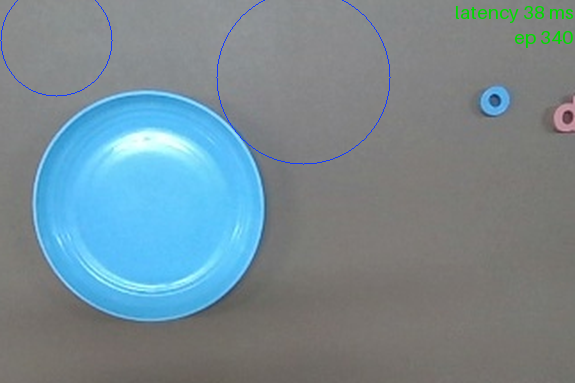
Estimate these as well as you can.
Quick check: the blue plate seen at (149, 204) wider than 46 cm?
no

